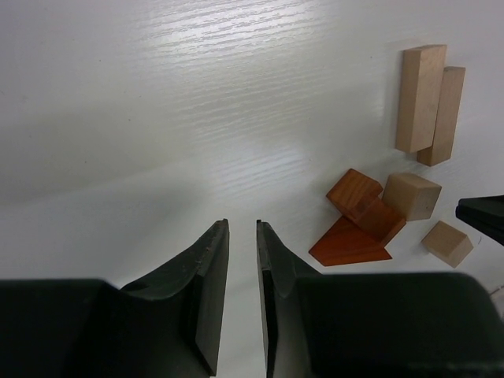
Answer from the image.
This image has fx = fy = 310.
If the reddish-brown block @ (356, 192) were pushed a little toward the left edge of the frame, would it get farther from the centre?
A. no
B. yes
A
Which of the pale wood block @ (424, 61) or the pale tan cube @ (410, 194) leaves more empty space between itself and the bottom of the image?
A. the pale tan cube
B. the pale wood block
B
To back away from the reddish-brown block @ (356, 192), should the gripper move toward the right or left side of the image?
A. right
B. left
B
